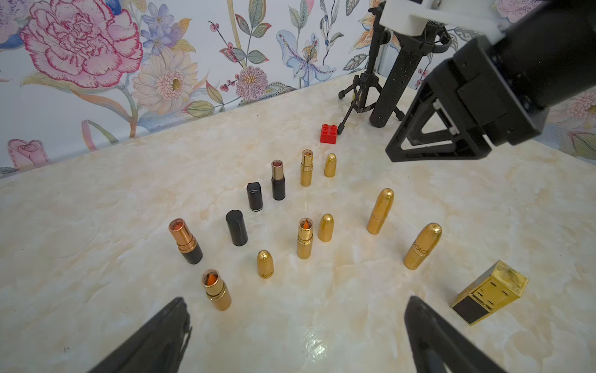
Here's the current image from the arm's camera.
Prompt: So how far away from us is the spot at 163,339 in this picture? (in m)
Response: roughly 0.079 m

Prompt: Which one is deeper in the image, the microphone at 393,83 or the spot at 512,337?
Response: the microphone at 393,83

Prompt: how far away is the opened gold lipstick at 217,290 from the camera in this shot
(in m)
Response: roughly 0.213 m

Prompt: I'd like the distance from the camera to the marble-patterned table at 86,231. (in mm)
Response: roughly 305 mm

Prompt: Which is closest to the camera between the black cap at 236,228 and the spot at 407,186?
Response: the black cap at 236,228

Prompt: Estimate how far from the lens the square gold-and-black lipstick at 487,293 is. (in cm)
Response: roughly 20.9 cm

